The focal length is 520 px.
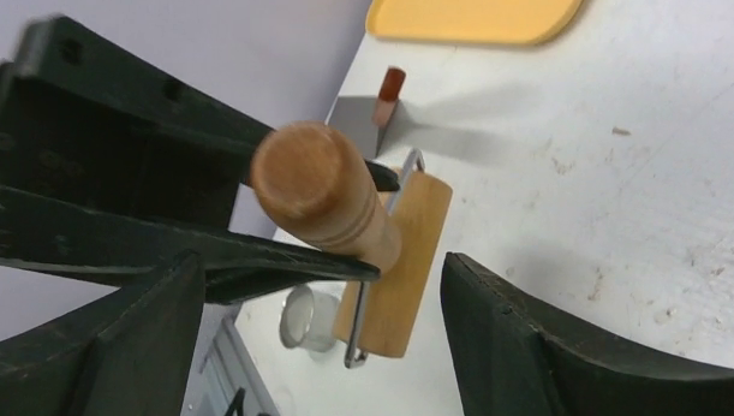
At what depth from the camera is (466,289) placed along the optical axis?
12.2 cm

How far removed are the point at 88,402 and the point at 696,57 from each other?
0.338 meters

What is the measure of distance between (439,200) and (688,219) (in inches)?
4.98

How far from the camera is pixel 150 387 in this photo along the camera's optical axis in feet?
0.327

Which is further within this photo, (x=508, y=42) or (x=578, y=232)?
(x=508, y=42)

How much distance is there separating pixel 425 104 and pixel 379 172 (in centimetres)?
33.1

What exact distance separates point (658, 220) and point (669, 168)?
0.029 m

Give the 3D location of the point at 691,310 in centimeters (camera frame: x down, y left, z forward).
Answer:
(4.9, -15.6, 26.1)

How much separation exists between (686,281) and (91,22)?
56.5cm

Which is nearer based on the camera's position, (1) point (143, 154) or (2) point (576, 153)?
(1) point (143, 154)

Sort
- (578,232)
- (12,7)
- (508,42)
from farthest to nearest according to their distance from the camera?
(12,7) > (508,42) > (578,232)

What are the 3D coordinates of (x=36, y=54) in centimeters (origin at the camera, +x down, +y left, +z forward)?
(-4.5, 9.8, 14.6)

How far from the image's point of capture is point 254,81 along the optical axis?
2.040ft

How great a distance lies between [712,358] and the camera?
0.813 feet

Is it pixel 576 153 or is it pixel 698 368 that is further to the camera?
pixel 576 153

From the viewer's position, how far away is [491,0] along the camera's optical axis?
1.506 ft

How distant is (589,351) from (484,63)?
39.7 centimetres

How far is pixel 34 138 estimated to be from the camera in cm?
15.4

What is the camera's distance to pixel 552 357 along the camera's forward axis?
0.079 metres

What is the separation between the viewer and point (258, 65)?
0.619 m

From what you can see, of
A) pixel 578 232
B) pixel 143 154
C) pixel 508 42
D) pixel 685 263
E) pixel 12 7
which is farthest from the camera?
pixel 12 7

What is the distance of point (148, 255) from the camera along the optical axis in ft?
0.521

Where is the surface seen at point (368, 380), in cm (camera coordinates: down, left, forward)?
(14.1, 0.0, 43.1)
